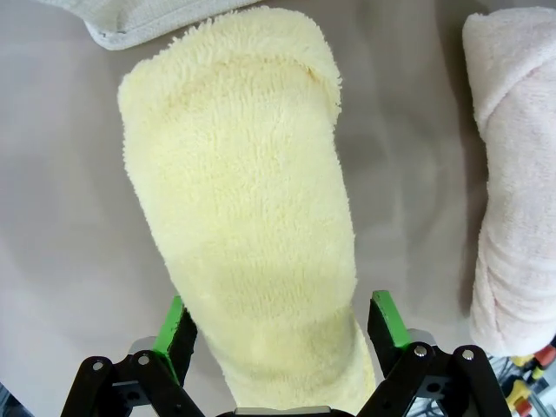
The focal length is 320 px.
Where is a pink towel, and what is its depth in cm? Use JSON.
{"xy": [512, 199], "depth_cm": 12.2}
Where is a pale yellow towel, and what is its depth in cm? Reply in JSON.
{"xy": [243, 217], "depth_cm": 9.1}
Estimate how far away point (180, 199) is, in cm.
9.1
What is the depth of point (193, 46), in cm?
7.6
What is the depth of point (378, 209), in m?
0.167
